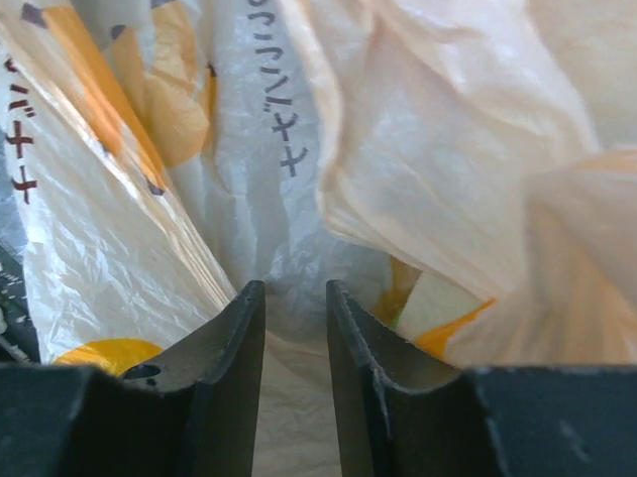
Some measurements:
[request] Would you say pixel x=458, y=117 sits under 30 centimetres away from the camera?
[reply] Yes.
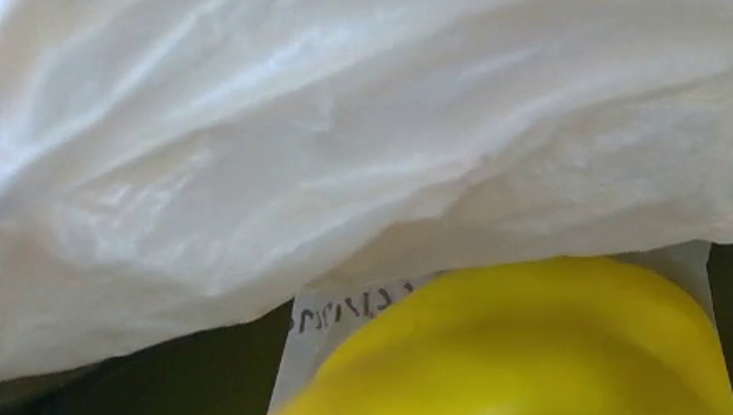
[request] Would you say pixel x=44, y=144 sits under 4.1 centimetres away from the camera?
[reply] No.
